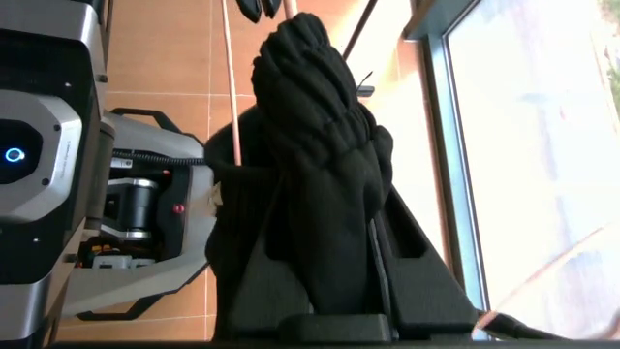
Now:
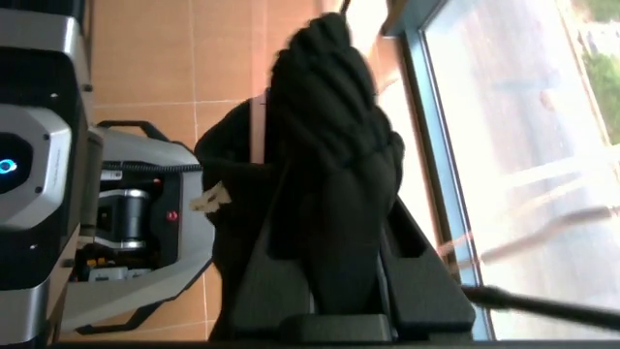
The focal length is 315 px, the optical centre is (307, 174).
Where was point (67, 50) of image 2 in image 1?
[84, 39]
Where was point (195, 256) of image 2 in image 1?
[198, 251]
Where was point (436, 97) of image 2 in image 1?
[454, 104]
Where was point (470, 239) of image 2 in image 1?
[478, 254]
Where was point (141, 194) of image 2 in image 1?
[150, 184]
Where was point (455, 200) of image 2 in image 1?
[466, 210]
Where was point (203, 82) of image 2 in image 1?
[219, 75]
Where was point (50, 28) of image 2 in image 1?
[68, 15]
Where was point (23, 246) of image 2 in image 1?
[26, 239]
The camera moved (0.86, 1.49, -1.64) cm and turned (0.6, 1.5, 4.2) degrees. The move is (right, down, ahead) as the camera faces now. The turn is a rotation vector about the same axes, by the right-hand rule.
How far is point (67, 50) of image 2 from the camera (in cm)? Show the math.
Same point in image 1: (84, 39)
Lens distortion: small
With the camera's turn undone = (84, 39) rotated by (-0.6, -1.5, -4.2) degrees = (63, 58)
Disparity in y = 58 - 50 = 8 px, too small to triangulate
Estimated depth ≈ 37.1 cm
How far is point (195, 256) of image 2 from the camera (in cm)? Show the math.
Same point in image 1: (198, 251)
Lens distortion: small
With the camera's turn undone = (198, 251) rotated by (-0.6, -1.5, -4.2) degrees = (195, 263)
Disparity in y = 263 - 256 = 7 px, too small to triangulate
Estimated depth ≈ 89.0 cm
